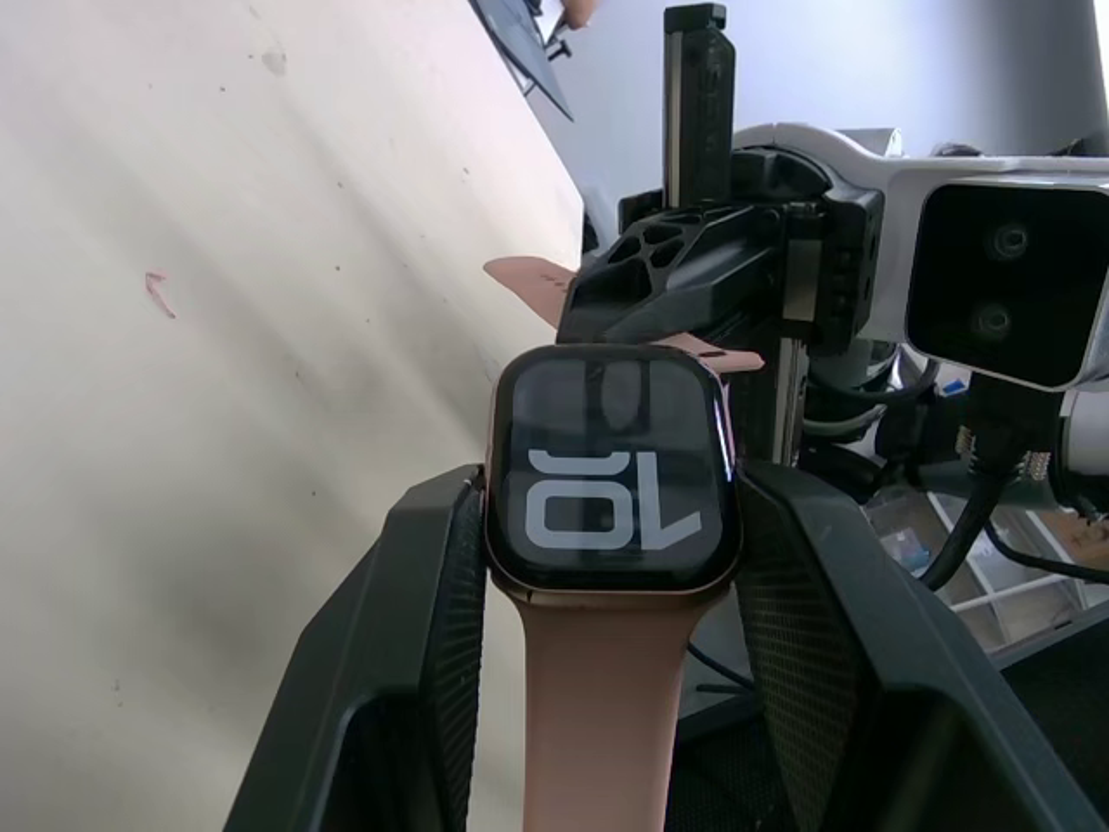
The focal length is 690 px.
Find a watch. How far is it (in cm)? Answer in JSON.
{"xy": [614, 527], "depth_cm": 8.8}
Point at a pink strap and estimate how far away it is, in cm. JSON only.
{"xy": [602, 666], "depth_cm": 9.3}
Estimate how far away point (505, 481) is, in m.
0.092
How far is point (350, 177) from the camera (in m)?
0.253
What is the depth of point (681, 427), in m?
0.097
